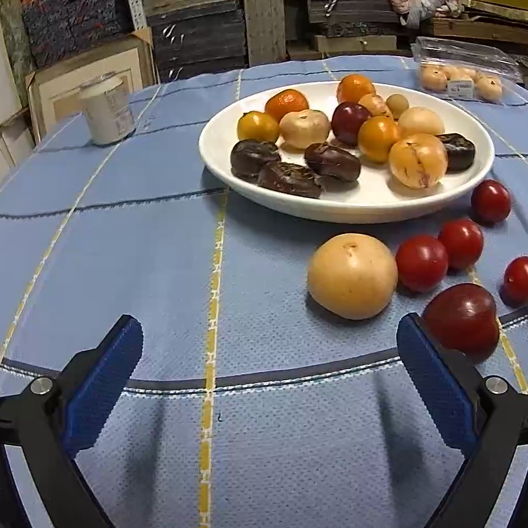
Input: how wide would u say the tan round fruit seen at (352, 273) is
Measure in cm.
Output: ~4.4cm.
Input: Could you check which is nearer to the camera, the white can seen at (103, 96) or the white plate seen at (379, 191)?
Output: The white plate.
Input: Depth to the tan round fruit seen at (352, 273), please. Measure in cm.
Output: ~14.5cm.
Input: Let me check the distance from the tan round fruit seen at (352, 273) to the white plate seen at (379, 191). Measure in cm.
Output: ~10.6cm.
